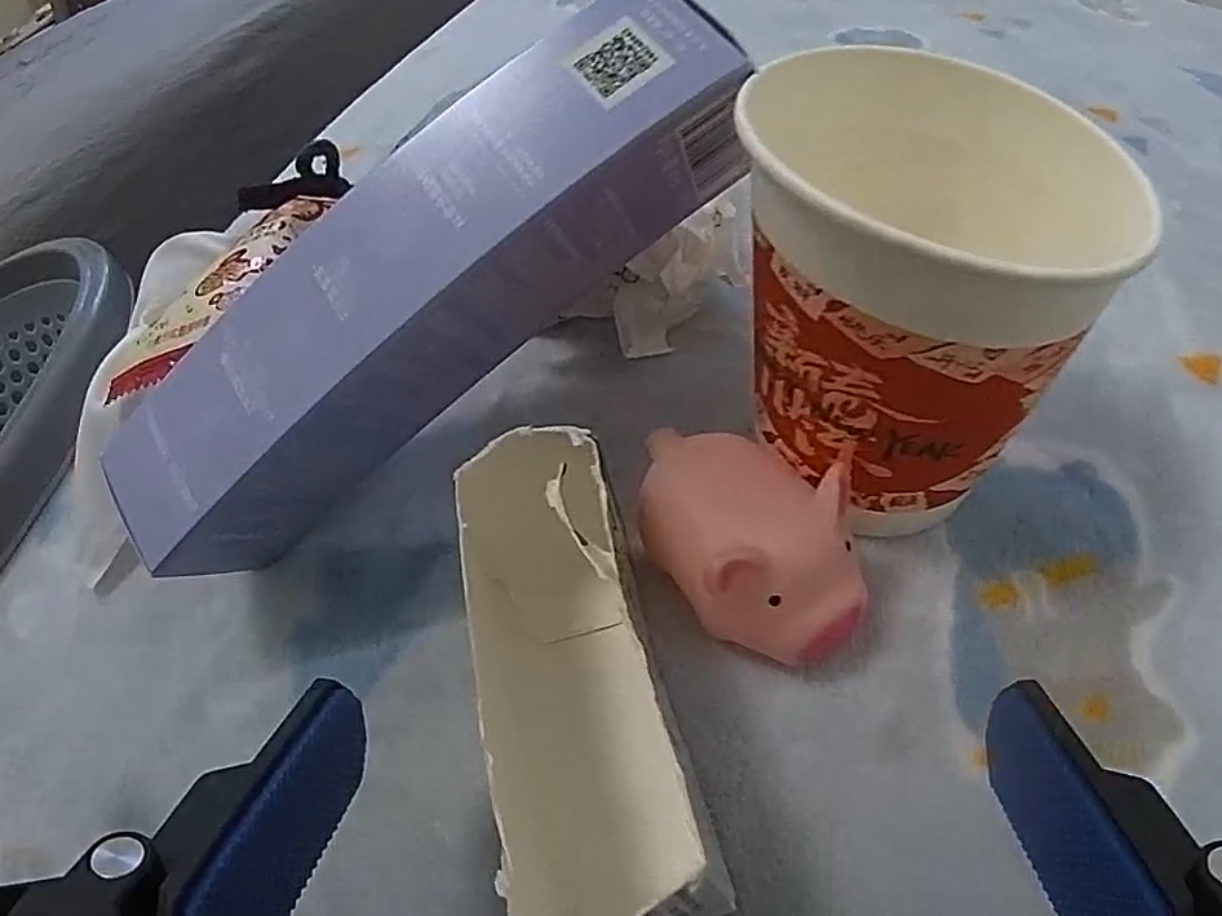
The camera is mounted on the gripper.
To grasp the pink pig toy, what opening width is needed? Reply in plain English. The physical width of the pink pig toy comes out to 43 millimetres.
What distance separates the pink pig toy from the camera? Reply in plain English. From the viewpoint of this photo, the pink pig toy is 137 millimetres away.
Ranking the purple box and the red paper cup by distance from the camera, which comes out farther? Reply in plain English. Ranking the purple box and the red paper cup by depth, the farther comes out as the purple box.
